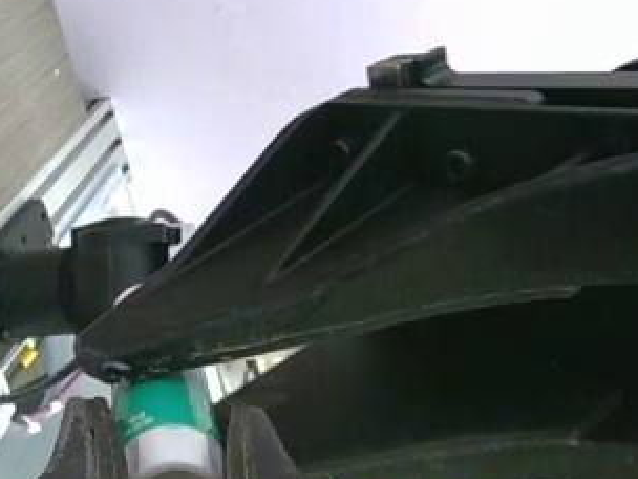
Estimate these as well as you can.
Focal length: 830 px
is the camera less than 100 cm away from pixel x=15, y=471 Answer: yes
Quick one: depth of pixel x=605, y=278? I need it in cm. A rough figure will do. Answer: 14 cm
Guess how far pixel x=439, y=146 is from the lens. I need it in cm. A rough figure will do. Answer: 17 cm
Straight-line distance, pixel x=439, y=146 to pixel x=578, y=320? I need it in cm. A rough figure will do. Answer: 4 cm
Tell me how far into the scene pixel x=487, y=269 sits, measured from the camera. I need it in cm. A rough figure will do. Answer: 14 cm
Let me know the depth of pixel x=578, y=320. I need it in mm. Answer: 164 mm
